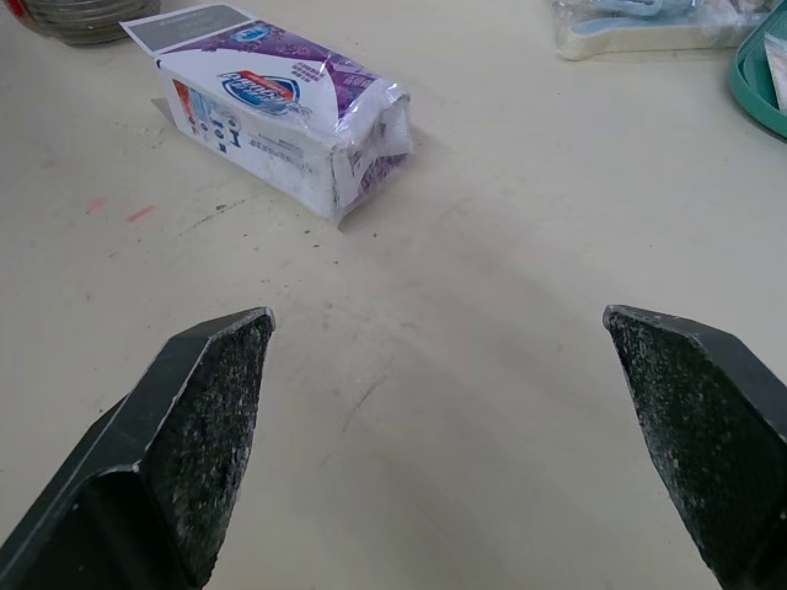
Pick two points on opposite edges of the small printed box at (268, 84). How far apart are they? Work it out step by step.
True size ≈ 6.3 cm
Edges: (225, 156), (297, 37)
Size in pixels = √((297 − 225)² + (156 − 37)²) = 139 px
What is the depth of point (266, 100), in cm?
18.8
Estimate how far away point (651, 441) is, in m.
0.086
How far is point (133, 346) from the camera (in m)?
0.159
